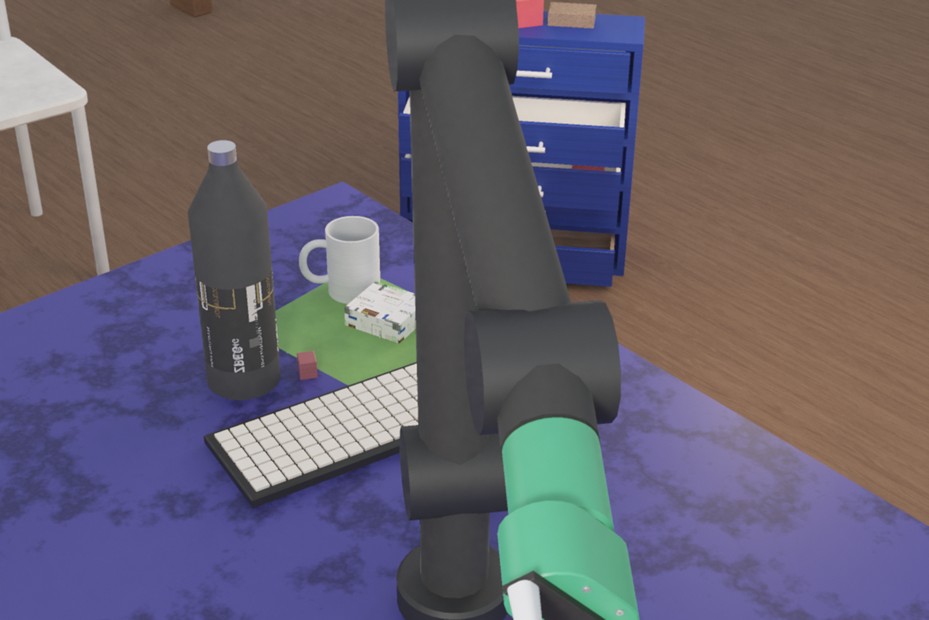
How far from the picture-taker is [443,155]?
1.021 metres

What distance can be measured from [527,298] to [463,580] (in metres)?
0.452

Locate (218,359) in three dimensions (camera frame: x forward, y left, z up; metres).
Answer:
(1.611, 0.287, -0.058)

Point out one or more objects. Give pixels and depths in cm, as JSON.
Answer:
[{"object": "box", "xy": [382, 312], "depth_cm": 174.4}, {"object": "mug", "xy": [347, 257], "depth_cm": 177.3}]

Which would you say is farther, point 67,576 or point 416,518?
point 67,576

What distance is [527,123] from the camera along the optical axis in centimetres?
287.4

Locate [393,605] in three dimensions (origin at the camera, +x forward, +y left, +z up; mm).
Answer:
(1360, 70, -290)

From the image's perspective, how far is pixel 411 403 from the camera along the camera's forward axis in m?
1.607

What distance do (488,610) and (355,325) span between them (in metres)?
0.546

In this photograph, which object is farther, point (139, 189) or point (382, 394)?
point (139, 189)

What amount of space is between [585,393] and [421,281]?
0.286 meters

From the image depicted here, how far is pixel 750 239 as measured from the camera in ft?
11.009

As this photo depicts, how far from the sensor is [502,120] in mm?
1016

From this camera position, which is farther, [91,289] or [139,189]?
[139,189]

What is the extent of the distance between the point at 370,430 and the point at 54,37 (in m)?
3.218

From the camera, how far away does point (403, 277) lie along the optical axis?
186.9cm

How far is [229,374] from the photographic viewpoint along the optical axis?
161.7 cm

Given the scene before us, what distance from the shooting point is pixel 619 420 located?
161.1cm
